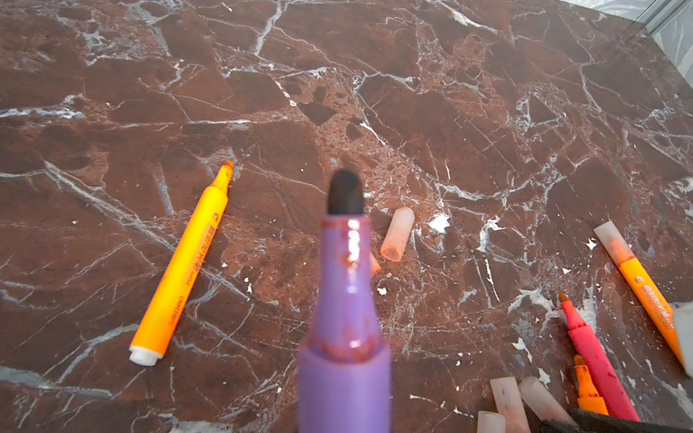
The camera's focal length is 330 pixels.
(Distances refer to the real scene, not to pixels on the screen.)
[INFO] dist the spot at pixel x=408, y=181 to the spot at pixel x=108, y=38: 10 inches
[INFO] the spot at pixel x=108, y=38 depth: 10 inches
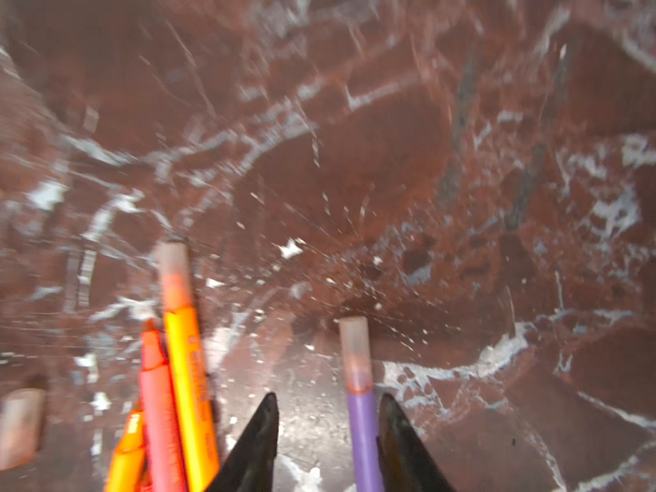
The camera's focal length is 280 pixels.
[INFO] dist the spot at pixel x=35, y=148 to the spot at pixel x=18, y=465: 7 inches
[INFO] the spot at pixel x=613, y=165 depth: 6 inches
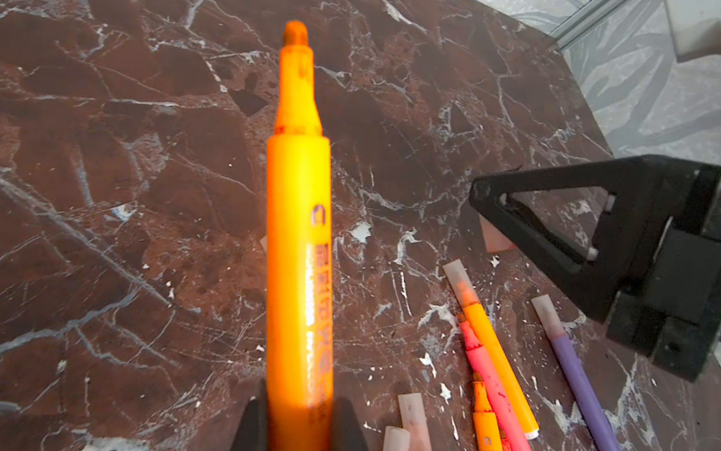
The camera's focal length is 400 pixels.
[INFO] dist the spot at pixel x=289, y=387 to the spot at pixel x=536, y=359: 14 inches
[INFO] the spot at pixel x=421, y=385 depth: 12 inches
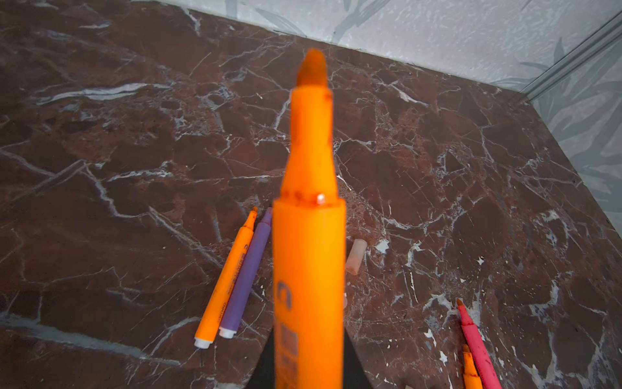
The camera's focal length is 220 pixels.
[INFO] dist the spot at pixel x=213, y=161 to the spot at pixel x=398, y=213: 10 inches
[INFO] the spot at pixel x=109, y=324 depth: 7 inches
